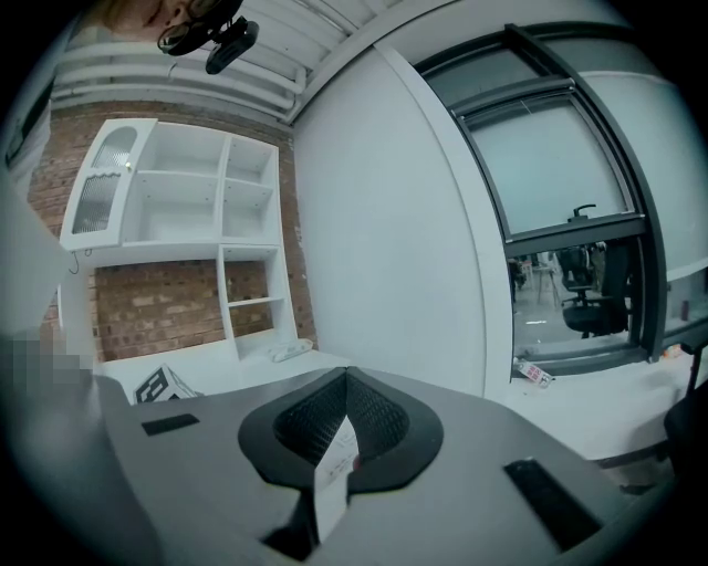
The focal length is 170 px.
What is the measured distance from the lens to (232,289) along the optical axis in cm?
80.8

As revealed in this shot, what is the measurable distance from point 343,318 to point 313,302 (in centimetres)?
28.9

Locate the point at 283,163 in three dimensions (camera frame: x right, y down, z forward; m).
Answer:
(-0.551, -0.957, 1.094)

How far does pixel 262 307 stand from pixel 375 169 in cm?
97.4

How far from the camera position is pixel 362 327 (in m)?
0.862

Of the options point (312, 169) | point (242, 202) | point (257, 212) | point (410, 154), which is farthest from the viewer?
point (312, 169)

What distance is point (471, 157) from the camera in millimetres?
446

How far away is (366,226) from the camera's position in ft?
2.567

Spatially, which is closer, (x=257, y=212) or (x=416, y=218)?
(x=416, y=218)

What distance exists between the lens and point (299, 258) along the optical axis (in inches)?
44.74

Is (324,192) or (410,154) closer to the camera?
(410,154)

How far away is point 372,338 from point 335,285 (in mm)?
362

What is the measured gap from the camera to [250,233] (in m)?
0.842

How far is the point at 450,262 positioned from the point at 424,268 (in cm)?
10.4

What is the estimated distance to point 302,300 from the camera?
1122mm

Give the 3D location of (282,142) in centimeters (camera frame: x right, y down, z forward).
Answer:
(-59.4, -119.2, 108.8)

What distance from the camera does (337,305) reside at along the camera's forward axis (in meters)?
0.968

